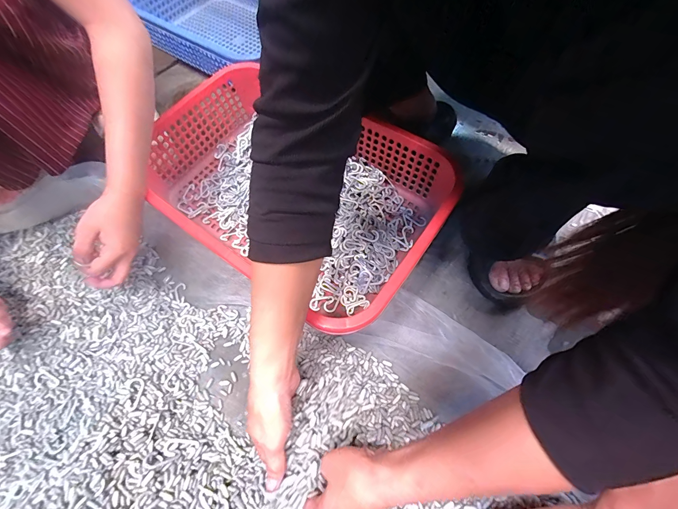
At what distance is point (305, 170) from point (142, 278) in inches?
14.78

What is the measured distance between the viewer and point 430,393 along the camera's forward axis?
1.256 ft

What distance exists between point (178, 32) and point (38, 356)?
0.815 meters

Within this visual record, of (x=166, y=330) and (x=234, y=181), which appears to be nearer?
(x=166, y=330)

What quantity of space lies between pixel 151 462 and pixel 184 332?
15.0 cm

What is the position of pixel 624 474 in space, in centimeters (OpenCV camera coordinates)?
(16.0, 12.3, 16.8)

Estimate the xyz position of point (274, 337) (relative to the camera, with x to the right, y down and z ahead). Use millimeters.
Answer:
(-58, 76, 274)

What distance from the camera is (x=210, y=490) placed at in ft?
1.083

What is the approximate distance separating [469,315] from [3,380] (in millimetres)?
651

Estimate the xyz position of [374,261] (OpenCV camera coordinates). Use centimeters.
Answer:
(5.3, 1.0, 44.6)

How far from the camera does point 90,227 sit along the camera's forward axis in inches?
14.02

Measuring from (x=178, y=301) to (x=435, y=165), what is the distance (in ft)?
1.431

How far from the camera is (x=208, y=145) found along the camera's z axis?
567 millimetres

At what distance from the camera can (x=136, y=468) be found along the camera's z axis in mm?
327

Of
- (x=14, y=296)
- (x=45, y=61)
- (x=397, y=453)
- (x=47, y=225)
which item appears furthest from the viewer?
(x=47, y=225)

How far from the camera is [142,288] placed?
1.499 ft

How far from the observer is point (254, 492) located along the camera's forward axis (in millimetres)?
333

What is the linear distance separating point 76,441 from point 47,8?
19.80 inches

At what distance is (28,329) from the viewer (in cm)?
42.6

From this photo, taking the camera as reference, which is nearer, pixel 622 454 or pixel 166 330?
pixel 622 454

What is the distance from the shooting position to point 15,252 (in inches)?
18.87

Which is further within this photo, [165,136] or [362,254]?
[165,136]

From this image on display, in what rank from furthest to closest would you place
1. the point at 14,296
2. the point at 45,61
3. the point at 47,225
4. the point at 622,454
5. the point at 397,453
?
the point at 47,225, the point at 14,296, the point at 45,61, the point at 397,453, the point at 622,454
